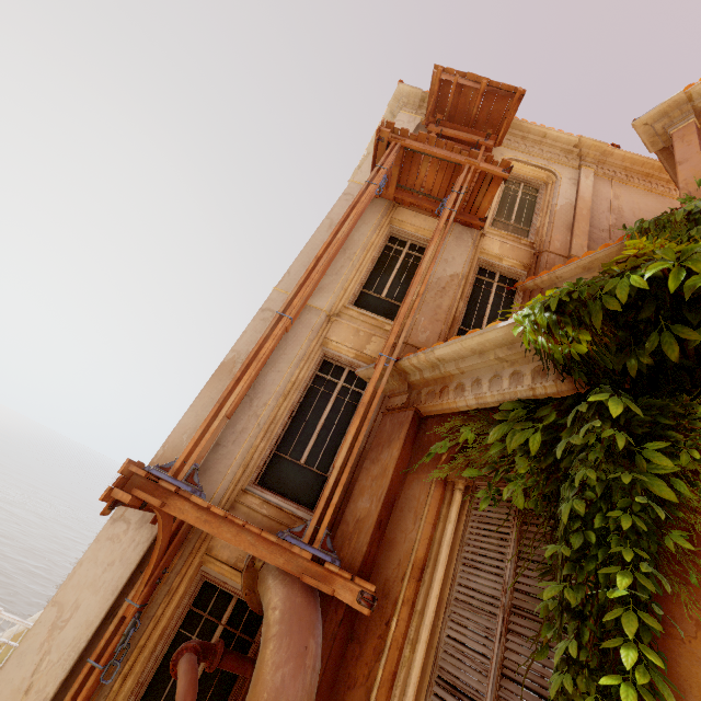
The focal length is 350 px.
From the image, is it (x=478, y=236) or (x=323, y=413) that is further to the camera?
(x=478, y=236)

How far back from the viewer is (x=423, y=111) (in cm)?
1070

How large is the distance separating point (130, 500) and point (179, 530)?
1.50 meters

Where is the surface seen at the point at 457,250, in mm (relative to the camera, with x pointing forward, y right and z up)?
(7938, 2418, 2270)

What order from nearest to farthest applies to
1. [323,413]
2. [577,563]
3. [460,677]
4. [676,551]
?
[676,551], [577,563], [460,677], [323,413]

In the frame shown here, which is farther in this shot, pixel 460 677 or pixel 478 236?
pixel 478 236

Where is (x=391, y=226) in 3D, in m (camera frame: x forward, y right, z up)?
(8.55, 1.00, 3.03)

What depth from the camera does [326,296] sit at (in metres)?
6.97

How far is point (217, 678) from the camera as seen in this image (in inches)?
172

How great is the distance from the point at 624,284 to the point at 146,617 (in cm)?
605

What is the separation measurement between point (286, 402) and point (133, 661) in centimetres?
363

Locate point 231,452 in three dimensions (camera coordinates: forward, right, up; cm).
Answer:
(532, -180, -155)

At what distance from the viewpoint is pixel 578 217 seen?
8734mm

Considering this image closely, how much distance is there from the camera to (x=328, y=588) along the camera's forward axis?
3199 millimetres

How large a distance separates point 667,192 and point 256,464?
1261 centimetres

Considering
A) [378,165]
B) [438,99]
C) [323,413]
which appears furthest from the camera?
[438,99]

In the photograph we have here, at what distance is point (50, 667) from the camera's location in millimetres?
3893

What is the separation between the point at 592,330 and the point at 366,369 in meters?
3.08

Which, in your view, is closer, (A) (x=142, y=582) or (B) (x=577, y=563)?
(B) (x=577, y=563)

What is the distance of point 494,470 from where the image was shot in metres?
3.32

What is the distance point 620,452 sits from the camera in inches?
97.0

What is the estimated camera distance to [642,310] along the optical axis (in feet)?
8.17

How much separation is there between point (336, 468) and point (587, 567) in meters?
2.33
